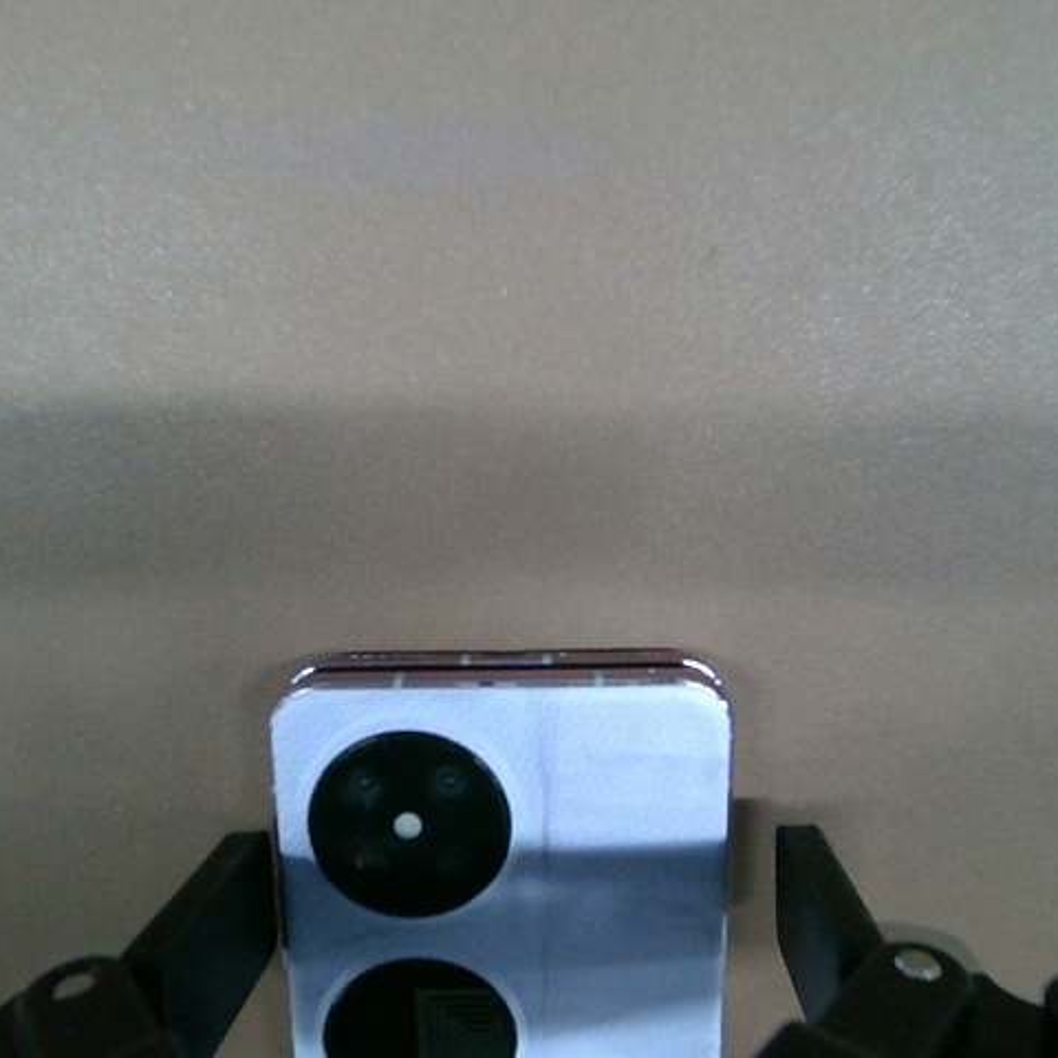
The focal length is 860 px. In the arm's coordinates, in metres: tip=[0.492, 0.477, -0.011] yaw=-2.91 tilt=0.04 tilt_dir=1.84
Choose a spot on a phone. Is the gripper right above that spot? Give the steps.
Phone: pixel (499, 849)
Where the gripper would land: (526, 842)
Offset right in the picture ≈ -0.002 m
Offset up in the picture ≈ 0.016 m
Picture right, in the arm's axes = (cos(yaw), sin(yaw)) = (cos(-2.91), sin(-2.91)) = (-0.973, -0.230)
Picture up, in the arm's axes = (-sin(yaw), cos(yaw)) = (0.230, -0.973)
Move = offset right × picture right + offset up × picture up = -0.002 × (-0.973, -0.230) + 0.016 × (0.230, -0.973) = (0.006, -0.015) m
Goal = tip + move = (0.492, 0.477) + (0.006, -0.015) = (0.498, 0.462) m
Distance to move = √(0.006² + (-0.015)²) = 0.016 m
Lined up (within 0.02 m)? 0.016 < 0.02, so yes
